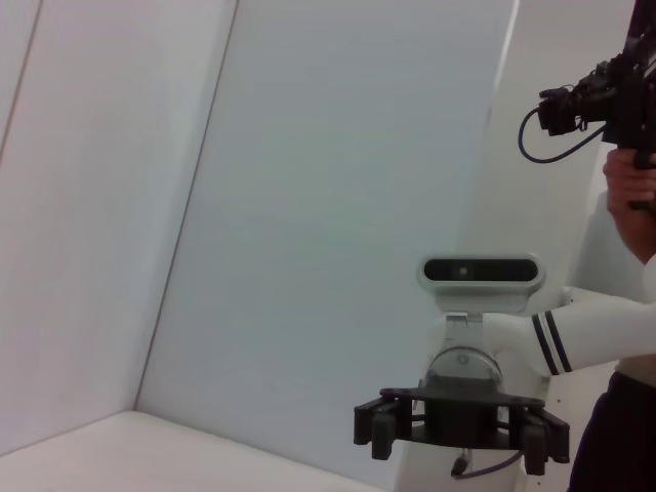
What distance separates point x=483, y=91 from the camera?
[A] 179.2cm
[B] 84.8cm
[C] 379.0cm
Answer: [B] 84.8cm
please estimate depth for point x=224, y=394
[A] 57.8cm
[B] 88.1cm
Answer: [B] 88.1cm
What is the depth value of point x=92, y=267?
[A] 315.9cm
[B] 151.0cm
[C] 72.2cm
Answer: [C] 72.2cm
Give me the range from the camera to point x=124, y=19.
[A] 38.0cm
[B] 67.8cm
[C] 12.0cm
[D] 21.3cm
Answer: [B] 67.8cm
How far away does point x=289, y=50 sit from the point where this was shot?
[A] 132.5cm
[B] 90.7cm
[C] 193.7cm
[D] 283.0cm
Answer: [B] 90.7cm
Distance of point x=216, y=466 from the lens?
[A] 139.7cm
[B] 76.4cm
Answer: [B] 76.4cm
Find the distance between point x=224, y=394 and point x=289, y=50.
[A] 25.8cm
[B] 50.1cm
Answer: [B] 50.1cm
